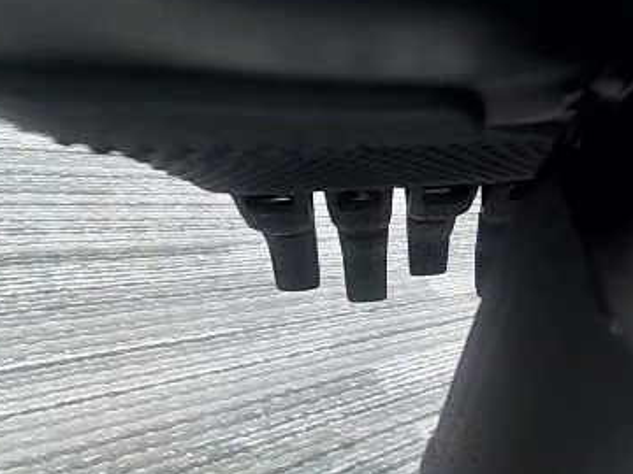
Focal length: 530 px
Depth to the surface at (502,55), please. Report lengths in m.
0.061 meters.

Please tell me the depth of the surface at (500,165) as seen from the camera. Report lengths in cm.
8.1 centimeters.

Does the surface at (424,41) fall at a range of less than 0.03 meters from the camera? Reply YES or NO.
NO.

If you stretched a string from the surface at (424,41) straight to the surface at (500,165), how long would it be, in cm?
2.9 centimeters.

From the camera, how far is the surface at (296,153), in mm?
80 millimeters.

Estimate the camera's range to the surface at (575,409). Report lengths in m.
0.060 meters.

